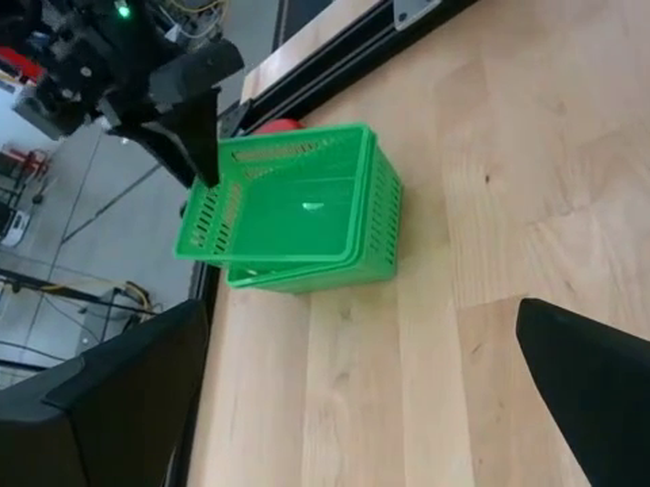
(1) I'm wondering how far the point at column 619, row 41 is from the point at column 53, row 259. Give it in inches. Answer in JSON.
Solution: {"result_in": 153.6}
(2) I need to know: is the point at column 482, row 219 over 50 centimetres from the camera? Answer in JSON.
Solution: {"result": false}
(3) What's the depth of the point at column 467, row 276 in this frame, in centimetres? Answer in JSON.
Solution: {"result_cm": 30.0}
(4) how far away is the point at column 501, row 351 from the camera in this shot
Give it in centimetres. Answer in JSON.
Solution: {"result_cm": 26.6}
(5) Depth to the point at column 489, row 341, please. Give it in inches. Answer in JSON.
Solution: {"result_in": 10.7}
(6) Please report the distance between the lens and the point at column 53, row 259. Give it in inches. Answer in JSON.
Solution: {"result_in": 134.2}
